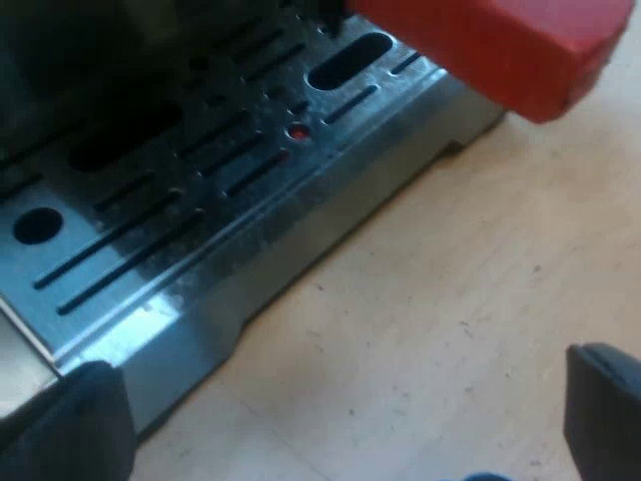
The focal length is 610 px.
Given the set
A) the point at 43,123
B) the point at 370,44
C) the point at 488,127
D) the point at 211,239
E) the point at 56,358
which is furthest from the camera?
the point at 488,127

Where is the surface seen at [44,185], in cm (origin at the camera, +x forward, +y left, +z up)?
(24.9, 11.5, 2.8)

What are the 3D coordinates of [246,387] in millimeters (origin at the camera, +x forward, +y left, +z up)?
(260, 35, -56)

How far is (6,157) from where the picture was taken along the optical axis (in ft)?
0.838

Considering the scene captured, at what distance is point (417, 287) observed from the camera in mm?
292

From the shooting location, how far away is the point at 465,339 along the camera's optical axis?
27.7cm

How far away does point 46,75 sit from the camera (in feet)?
0.880

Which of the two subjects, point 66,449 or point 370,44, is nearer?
point 66,449

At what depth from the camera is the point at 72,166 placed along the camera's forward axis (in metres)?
0.258

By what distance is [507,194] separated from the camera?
33.1 centimetres

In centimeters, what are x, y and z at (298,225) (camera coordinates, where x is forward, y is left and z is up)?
(25.2, 1.2, 1.2)

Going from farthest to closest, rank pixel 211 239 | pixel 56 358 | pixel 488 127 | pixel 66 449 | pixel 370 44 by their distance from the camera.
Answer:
pixel 488 127 > pixel 370 44 > pixel 211 239 > pixel 56 358 > pixel 66 449

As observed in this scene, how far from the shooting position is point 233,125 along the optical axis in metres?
0.274

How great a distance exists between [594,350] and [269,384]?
0.172 m

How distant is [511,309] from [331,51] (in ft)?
0.506

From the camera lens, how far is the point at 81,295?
22.1 centimetres

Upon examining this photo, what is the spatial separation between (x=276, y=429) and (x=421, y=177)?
0.527ft

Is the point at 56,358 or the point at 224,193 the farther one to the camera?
the point at 224,193

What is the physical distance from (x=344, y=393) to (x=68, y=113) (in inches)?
6.81

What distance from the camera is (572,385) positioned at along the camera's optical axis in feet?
0.381

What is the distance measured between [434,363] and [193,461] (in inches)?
4.28

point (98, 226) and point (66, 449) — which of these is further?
point (98, 226)

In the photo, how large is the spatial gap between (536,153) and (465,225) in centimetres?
7.3
